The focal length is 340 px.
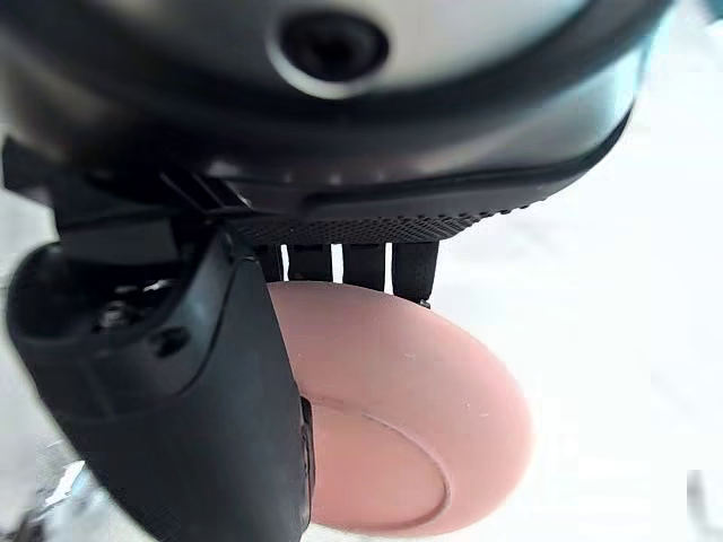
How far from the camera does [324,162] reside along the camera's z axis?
5.3 cm

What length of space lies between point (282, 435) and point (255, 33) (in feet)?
0.25

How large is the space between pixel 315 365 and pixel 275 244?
4.6 cm

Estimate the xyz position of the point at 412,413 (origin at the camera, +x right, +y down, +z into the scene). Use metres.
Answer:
(0.018, 0.044, 0.114)

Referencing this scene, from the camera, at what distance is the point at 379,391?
0.373ft

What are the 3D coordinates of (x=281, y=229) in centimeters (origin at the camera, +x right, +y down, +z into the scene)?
(-1.8, -1.2, 7.8)

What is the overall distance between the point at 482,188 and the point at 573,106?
0.056ft

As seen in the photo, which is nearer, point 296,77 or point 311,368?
point 296,77

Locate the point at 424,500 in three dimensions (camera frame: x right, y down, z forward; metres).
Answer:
(0.029, 0.099, 0.155)

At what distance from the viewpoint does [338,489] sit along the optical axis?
6.62 inches

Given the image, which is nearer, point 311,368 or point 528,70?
point 528,70

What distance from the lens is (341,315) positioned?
120mm

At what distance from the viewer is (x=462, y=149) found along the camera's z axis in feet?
0.18

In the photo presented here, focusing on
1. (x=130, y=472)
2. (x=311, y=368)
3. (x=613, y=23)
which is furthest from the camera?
(x=311, y=368)

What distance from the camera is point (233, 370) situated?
6.2cm

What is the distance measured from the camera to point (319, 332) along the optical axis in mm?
117

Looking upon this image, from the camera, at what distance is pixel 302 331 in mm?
118

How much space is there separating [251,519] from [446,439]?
2.74 inches

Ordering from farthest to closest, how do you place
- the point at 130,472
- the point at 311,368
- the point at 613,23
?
1. the point at 311,368
2. the point at 130,472
3. the point at 613,23

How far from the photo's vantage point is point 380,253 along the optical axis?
4.76 inches

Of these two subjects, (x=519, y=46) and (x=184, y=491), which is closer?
(x=519, y=46)

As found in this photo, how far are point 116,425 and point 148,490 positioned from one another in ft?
0.06

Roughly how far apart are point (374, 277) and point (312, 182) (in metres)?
0.08
